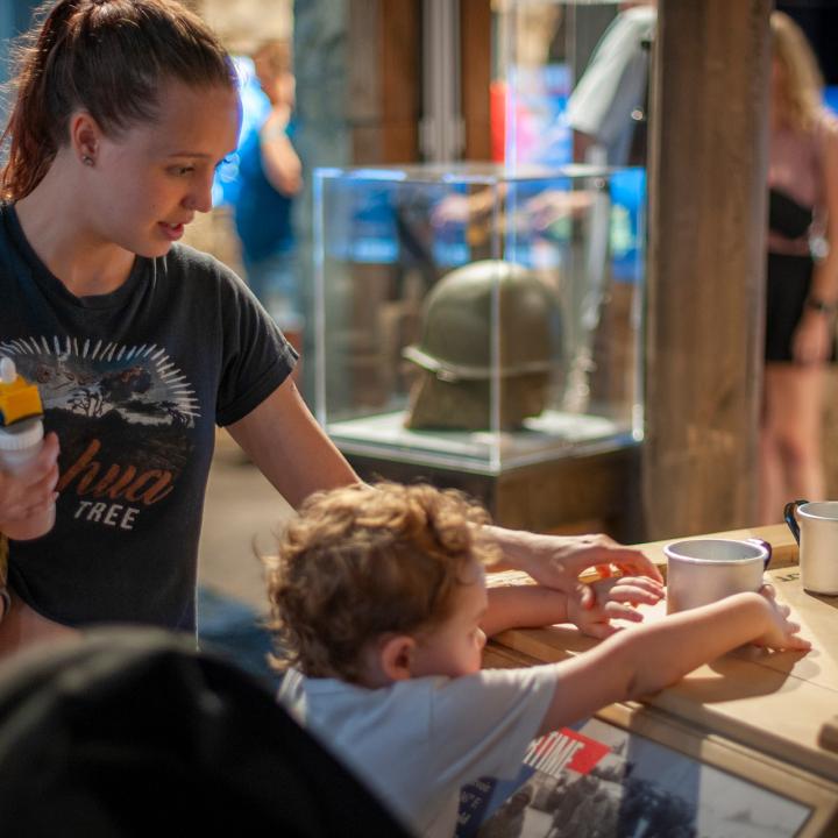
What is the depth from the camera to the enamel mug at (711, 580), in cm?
165.3
